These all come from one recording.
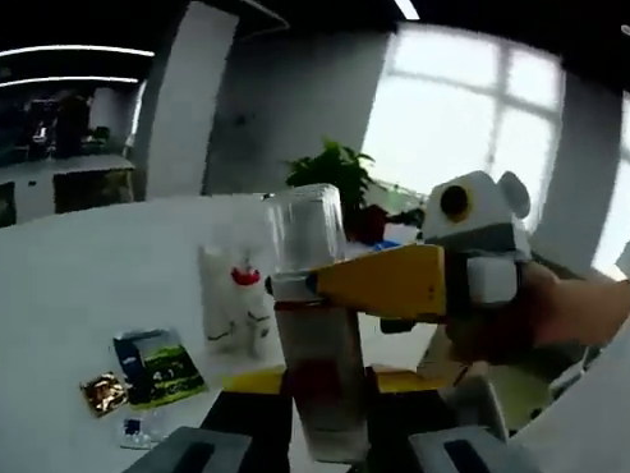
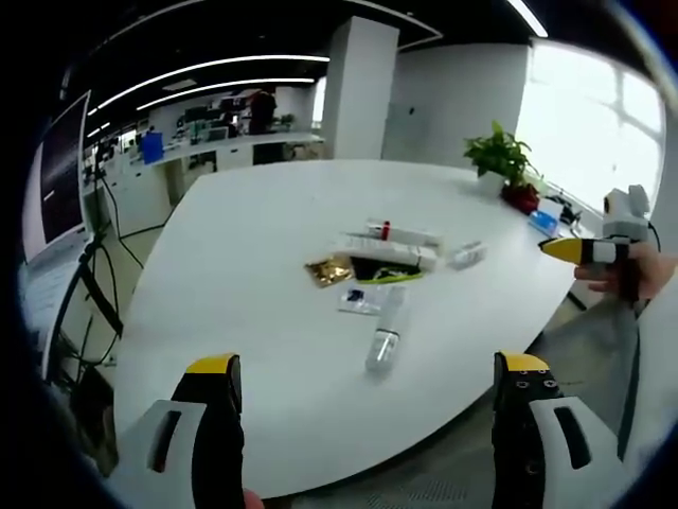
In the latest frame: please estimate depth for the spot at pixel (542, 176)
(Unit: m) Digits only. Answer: 1.18
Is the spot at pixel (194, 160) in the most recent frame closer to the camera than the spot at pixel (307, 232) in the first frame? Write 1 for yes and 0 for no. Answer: 0
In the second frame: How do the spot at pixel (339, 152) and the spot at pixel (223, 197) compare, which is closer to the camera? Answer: spot at pixel (223, 197)
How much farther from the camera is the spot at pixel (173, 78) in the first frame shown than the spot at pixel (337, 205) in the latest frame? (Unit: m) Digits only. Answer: 1.47
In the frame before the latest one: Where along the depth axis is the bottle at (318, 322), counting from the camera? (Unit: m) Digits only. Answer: 0.09
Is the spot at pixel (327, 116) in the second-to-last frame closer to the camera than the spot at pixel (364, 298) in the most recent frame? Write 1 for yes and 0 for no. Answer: 0
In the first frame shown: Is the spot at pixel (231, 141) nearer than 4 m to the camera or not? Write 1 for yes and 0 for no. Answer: 1
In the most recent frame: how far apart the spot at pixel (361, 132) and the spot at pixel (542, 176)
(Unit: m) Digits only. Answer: 2.24
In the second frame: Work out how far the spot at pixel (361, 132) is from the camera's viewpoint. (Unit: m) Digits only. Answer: 2.61
